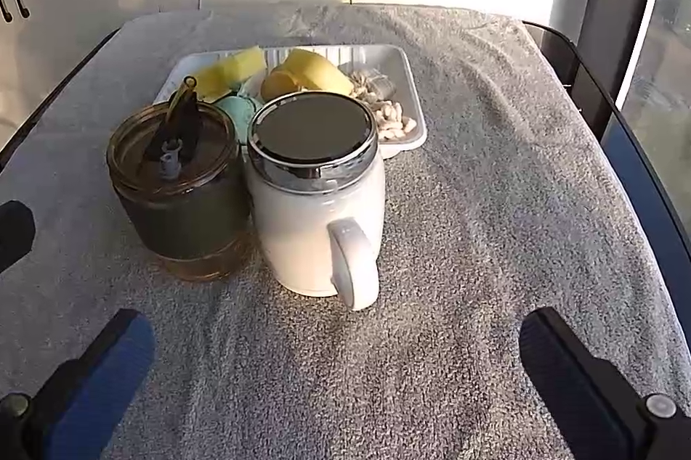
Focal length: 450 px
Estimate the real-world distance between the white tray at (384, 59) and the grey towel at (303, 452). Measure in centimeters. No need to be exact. approx. 42 centimeters
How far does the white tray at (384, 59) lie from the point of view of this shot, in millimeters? approx. 507 millimeters
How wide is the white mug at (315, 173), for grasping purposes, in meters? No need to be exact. approx. 0.08 meters
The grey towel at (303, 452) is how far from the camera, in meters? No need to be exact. approx. 0.23 meters
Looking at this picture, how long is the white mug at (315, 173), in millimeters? approx. 135 millimeters
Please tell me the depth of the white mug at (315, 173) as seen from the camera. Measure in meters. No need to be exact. approx. 0.23 meters
